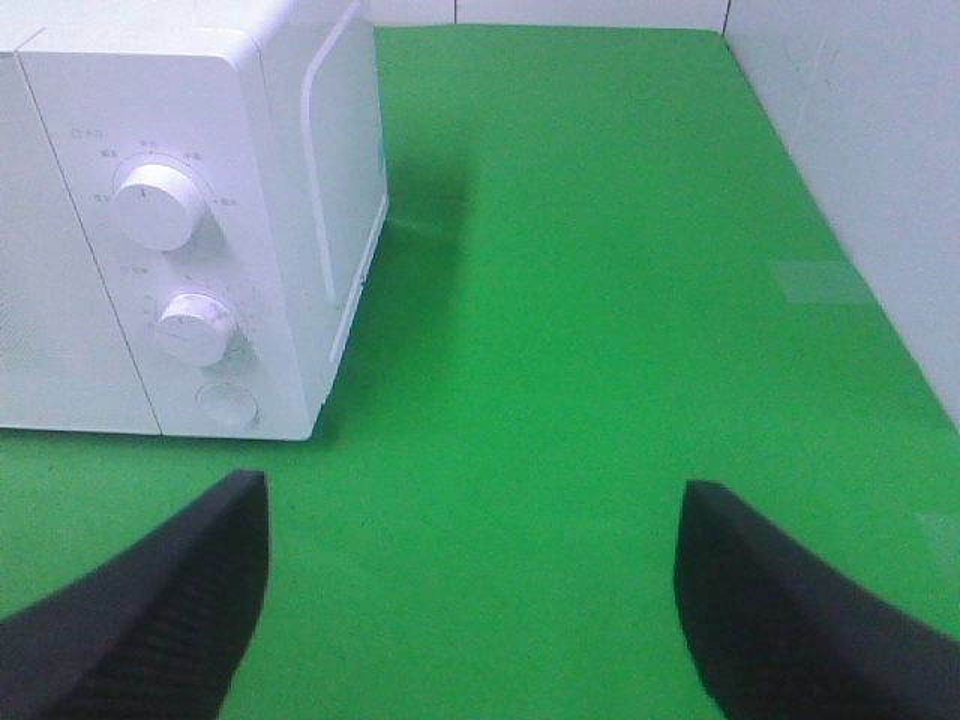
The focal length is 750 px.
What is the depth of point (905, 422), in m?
0.49
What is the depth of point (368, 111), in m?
0.56
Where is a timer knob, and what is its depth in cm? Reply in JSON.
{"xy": [158, 203], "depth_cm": 33.5}
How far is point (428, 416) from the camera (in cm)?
49.1
